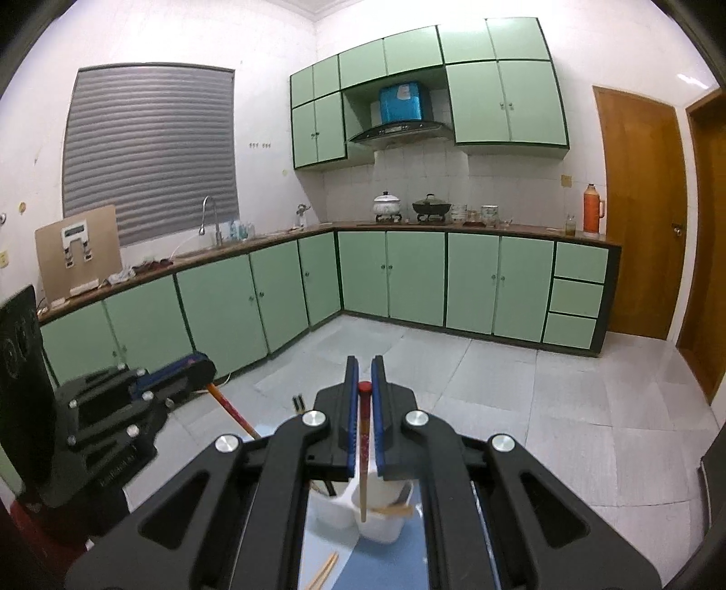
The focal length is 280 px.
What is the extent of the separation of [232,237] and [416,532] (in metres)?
2.217

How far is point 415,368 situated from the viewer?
64.21 inches

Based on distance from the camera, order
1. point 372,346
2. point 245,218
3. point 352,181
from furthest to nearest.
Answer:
point 352,181
point 245,218
point 372,346

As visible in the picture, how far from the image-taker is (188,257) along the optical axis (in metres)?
1.429

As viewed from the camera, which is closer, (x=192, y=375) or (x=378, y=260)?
(x=192, y=375)

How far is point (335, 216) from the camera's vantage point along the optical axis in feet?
9.406

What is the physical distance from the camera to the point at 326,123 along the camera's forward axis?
2.085 meters

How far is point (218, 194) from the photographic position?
6.134 feet

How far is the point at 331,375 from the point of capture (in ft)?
5.333

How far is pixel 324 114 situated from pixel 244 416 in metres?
2.394

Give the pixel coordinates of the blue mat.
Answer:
(408, 567)

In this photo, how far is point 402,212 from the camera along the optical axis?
8.004 ft

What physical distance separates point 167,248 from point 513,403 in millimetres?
2366

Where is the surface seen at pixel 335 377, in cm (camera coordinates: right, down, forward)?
(-16.9, 47.7, 160.1)

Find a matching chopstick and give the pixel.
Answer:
(364, 459)

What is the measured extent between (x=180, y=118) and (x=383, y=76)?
1.583 metres

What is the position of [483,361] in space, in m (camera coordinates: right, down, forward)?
(0.752, 0.407, 1.609)

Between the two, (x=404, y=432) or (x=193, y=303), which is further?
(x=193, y=303)

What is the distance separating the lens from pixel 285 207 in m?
2.451
